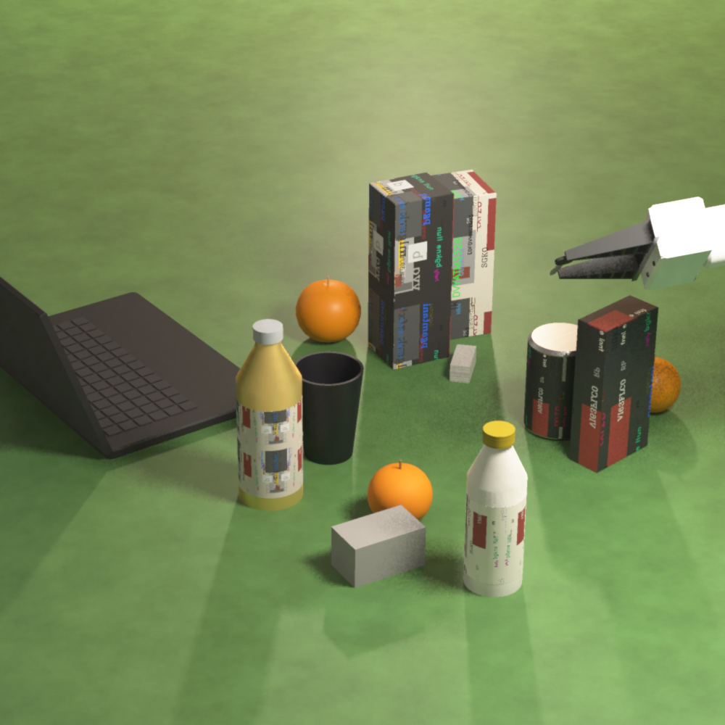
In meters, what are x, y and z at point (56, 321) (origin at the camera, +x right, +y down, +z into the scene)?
(-0.363, -0.049, 2.475)

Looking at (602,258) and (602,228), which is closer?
(602,258)

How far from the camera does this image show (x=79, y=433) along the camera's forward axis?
7.410 ft

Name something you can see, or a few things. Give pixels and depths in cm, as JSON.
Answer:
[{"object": "cup", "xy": [330, 405], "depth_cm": 216.8}, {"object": "laptop", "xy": [116, 370], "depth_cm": 236.8}]

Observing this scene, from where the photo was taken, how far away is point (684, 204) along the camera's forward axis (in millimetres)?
1978

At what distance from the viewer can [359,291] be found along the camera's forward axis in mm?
2577

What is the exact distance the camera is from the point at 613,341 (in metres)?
2.135

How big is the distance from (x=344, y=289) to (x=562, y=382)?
0.333 meters

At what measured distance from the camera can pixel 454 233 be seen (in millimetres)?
2398

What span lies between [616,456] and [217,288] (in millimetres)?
612

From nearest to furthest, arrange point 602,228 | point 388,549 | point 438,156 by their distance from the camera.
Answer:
point 388,549 → point 602,228 → point 438,156

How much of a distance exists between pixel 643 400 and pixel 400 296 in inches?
12.39

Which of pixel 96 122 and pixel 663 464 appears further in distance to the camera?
pixel 96 122

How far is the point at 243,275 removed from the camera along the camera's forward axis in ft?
8.580

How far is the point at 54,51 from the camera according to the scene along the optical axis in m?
3.327

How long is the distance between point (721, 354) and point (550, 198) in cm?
47.6

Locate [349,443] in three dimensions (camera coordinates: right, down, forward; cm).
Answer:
(-1.3, 8.6, 221.1)

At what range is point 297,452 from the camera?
211.9cm
